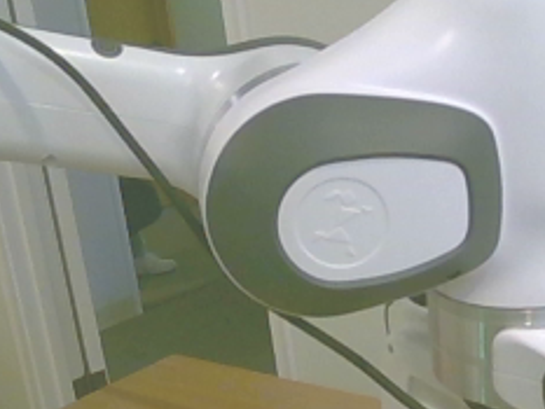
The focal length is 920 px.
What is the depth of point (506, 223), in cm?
35.1
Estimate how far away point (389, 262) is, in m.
0.332
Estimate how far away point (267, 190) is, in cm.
32.1
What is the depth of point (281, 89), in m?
0.337
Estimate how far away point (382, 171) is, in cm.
32.0
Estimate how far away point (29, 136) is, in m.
0.413
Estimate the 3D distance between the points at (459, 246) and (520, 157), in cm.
4.2
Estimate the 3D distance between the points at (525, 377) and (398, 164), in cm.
10.8
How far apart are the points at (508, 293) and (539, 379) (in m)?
0.036
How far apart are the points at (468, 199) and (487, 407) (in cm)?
11.6
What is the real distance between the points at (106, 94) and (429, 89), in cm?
16.1
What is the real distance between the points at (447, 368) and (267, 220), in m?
0.121
